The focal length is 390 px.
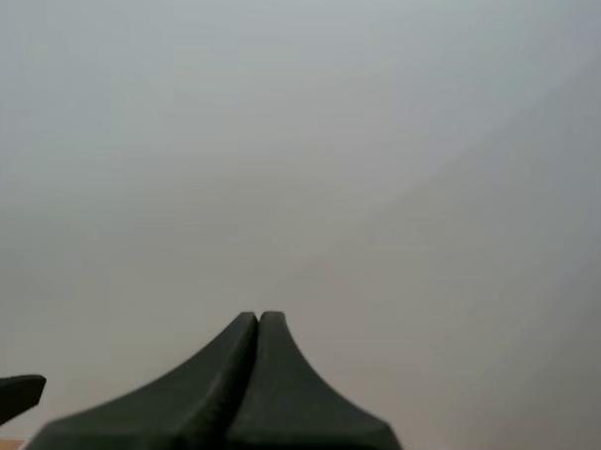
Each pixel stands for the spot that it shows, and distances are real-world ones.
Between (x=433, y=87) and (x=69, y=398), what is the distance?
62.4cm

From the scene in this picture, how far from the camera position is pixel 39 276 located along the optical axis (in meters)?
0.475

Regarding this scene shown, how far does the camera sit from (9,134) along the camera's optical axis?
1.316 ft

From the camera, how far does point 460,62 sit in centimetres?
34.9

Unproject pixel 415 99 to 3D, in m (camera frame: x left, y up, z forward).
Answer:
(-0.109, 0.119, 0.363)

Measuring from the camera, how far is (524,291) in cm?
43.8

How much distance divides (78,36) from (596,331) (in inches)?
25.32

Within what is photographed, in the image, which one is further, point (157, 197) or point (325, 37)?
point (157, 197)

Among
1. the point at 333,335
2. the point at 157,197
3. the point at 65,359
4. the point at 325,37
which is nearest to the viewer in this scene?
the point at 325,37

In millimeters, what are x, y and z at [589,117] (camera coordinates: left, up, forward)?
(-277, 103, 363)

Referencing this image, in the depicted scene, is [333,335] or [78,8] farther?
[333,335]

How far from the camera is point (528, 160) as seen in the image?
0.381m

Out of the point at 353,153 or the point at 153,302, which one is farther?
the point at 153,302

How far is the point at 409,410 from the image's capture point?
515mm

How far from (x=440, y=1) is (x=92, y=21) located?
31.1 centimetres

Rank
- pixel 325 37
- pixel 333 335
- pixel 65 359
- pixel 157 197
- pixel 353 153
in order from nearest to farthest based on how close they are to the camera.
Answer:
pixel 325 37 → pixel 353 153 → pixel 157 197 → pixel 333 335 → pixel 65 359

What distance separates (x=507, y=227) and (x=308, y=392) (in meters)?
0.409

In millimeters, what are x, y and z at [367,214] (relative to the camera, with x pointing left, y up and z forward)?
(-72, 12, 411)

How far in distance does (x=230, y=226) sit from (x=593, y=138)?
0.378 meters

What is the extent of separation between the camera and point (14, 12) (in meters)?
0.350

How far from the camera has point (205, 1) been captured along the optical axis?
337 millimetres

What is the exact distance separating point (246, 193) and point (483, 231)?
0.845 feet

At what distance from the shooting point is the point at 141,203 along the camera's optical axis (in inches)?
16.65
